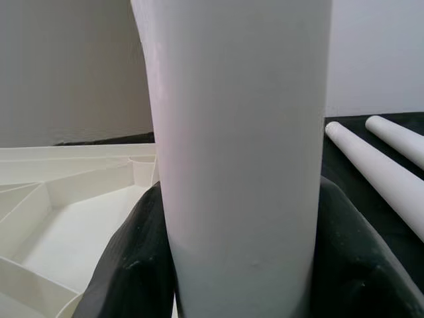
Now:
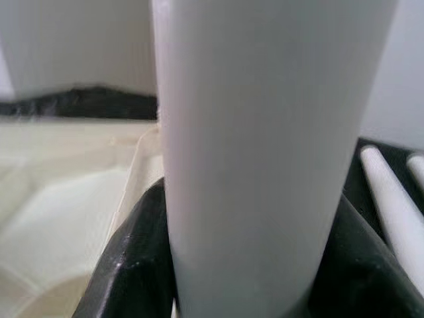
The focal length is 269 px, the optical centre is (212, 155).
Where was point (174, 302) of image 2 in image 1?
on the gripper
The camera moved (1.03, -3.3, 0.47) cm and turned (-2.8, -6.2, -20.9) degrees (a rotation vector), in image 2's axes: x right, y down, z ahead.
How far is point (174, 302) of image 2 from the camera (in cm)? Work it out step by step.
Same point in image 1: it moves with the camera, so can't triangulate
Estimated depth ~ 6.7 cm
